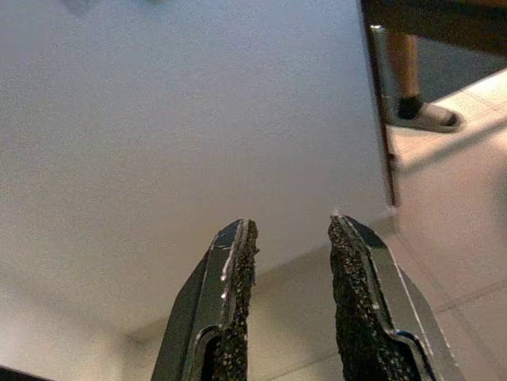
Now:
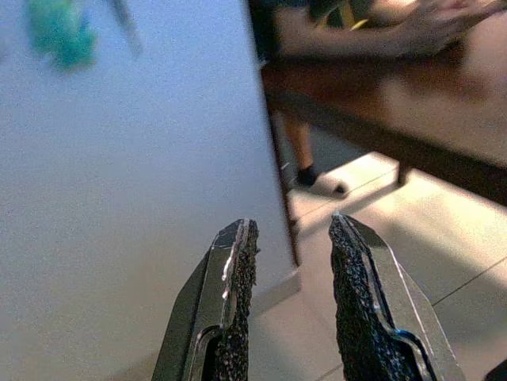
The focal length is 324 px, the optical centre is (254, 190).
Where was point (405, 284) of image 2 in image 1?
on the gripper
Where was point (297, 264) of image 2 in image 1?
[395, 204]
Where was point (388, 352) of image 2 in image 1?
on the gripper
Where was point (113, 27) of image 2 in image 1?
out of view
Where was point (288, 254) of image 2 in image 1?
[384, 193]
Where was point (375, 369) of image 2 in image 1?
on the gripper
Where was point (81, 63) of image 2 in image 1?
out of view
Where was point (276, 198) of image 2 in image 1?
[374, 130]
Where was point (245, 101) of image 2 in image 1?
[338, 17]
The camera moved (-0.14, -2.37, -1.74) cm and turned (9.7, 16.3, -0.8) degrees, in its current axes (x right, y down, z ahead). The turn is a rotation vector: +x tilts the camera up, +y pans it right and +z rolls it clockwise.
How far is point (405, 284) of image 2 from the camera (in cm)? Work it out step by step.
Match in image 1: it moves with the camera, so can't triangulate
Depth ≈ 7.3 cm
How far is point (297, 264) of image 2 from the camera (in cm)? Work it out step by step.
Match in image 1: (395, 204)
Lens distortion: small
Without the rotation = (395, 204) rotated by (-9.7, -16.3, 0.8) degrees = (296, 258)
Shift in y = 258 − 264 = -6 px, too small to triangulate
Depth ≈ 100.9 cm
